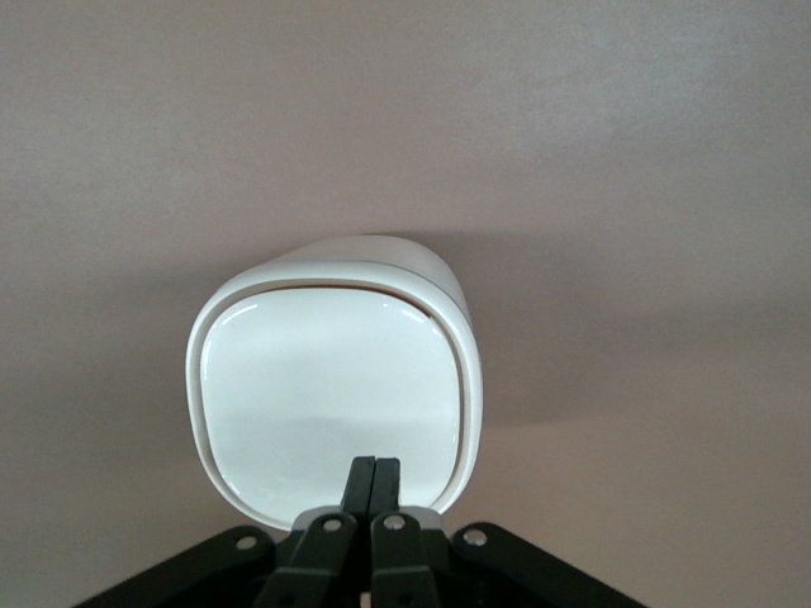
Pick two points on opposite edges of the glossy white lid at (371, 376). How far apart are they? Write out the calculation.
Real size ≈ 12.8 cm
Endpoints: (188, 398), (479, 364)
Size in the image = √((479 − 188)² + (398 − 364)²) = 293 px
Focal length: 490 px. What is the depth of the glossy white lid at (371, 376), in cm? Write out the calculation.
Distance from the camera = focal length × real size / size in the image = 490 × 12.8 / 293 = 21.4 cm
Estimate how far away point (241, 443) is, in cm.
21.6
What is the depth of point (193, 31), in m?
0.297
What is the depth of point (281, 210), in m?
0.322
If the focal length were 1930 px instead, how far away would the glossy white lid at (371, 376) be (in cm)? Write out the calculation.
Distance from the camera = focal length × real size / size in the image = 1930 × 12.8 / 293 = 84.3 cm
